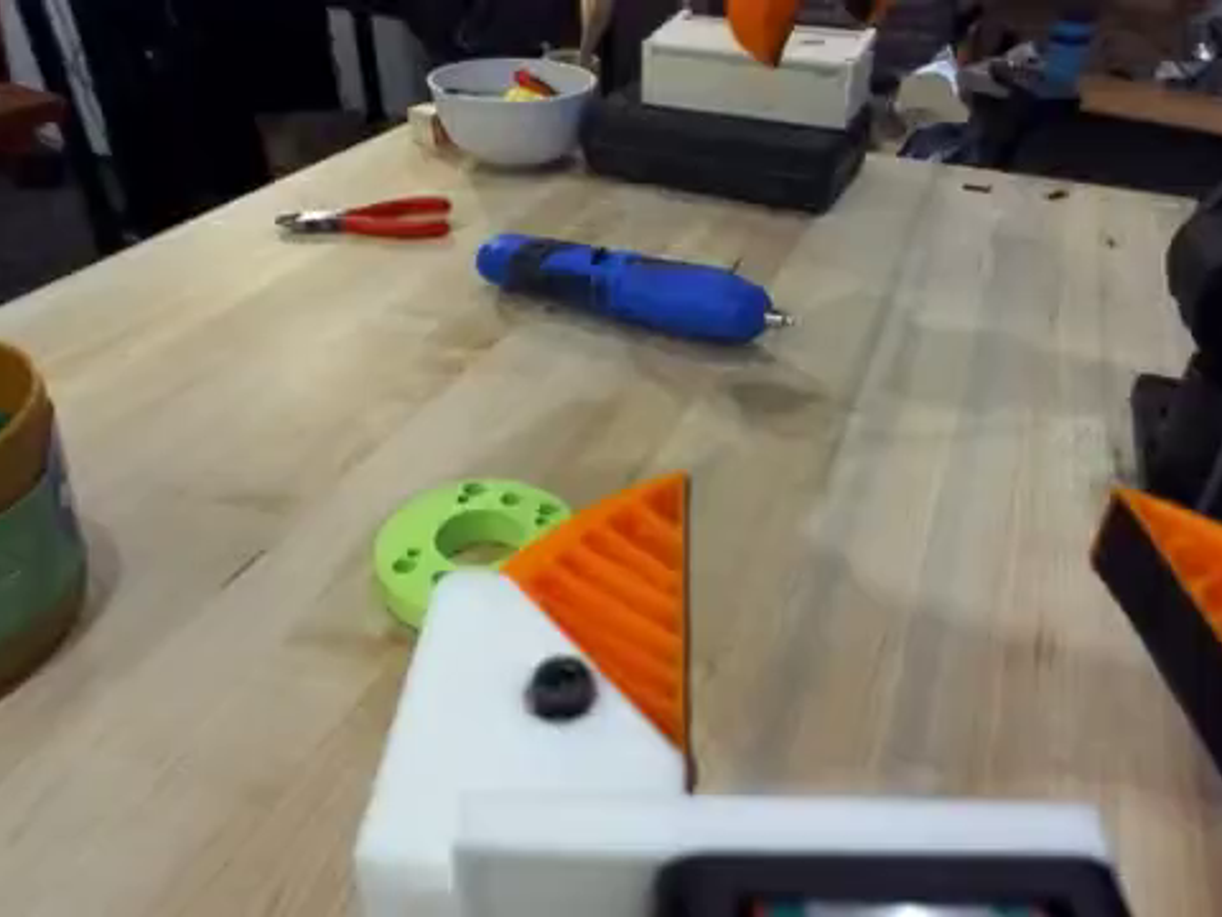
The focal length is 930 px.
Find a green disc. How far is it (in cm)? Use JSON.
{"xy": [469, 520], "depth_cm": 41.5}
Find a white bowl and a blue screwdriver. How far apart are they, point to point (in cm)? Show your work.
White bowl: at (510, 131), depth ≈ 80.0 cm
Blue screwdriver: at (691, 301), depth ≈ 56.8 cm
Offset across the image ≈ 24.2 cm
Depth offset = 80.0 - 56.8 = 23.2 cm
Total distance = sqrt(offset across the image^2 + depth offset^2) = sqrt(24.2^2 + 23.2^2) = 33.5 cm
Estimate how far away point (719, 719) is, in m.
0.352
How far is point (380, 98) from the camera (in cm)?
258.1
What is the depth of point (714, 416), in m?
0.524
